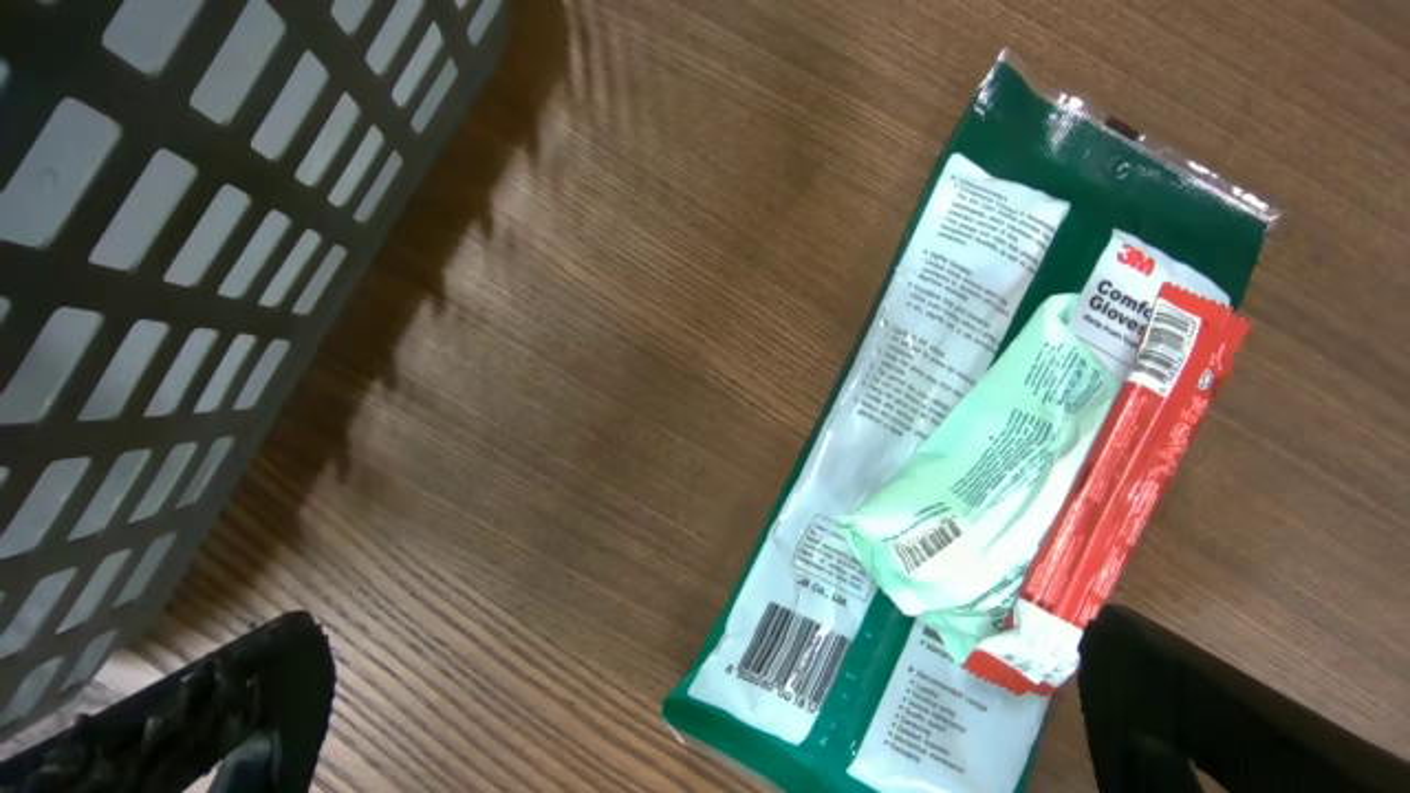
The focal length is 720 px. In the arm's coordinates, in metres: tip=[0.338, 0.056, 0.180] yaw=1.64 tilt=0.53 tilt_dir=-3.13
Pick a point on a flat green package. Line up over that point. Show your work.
Flat green package: pixel (992, 463)
Going straight down, the gripper lands at: (688, 518)
Gap right in the image ~ 0.106 m
Gap up in the image ~ 0.024 m
Image right, in the arm's axes = (cos(yaw), sin(yaw)) = (cos(1.64), sin(1.64)) = (-0.069, 0.998)
Image up, in the arm's axes = (-sin(yaw), cos(yaw)) = (-0.998, -0.069)
Move = gap right * image right + gap up * image up = 0.106 * (-0.069, 0.998) + 0.024 * (-0.998, -0.069) = (-0.031, 0.104) m
New position = tip + move = (0.338, 0.056) + (-0.031, 0.104) = (0.307, 0.160) m
Distance to move = sqrt((-0.031)**2 + 0.104**2) = 0.109 m
Lined up already (within 0.02 m)? 0.109 >= 0.02, so no
